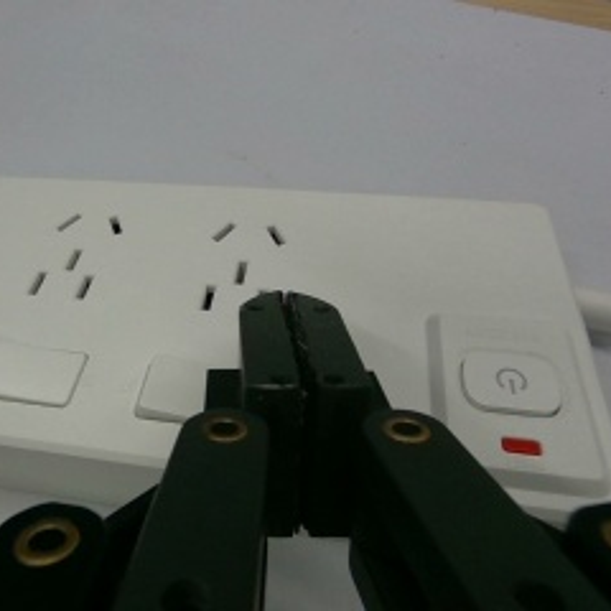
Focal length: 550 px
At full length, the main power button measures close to 0.018 metres.
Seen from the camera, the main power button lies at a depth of 0.107 metres.
